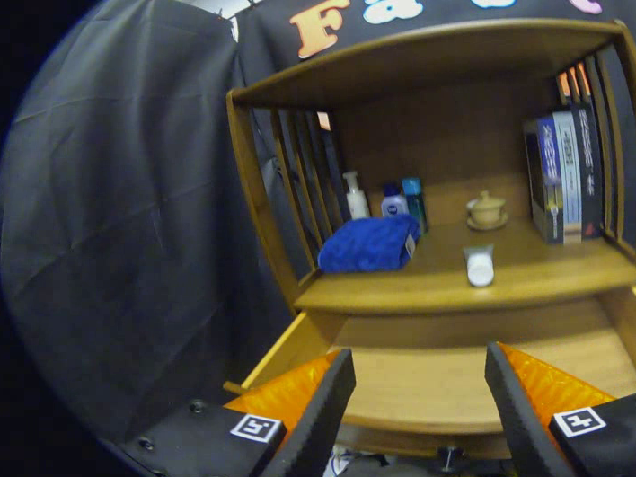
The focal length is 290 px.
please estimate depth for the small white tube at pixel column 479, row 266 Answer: About 13.7 inches
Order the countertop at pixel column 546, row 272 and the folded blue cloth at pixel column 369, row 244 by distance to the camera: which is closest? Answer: The countertop
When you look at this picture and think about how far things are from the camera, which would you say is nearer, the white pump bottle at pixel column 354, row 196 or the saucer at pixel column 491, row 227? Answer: The saucer
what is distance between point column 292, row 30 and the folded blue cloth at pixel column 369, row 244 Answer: About 46.4 inches
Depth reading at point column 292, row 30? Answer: About 38.8 inches
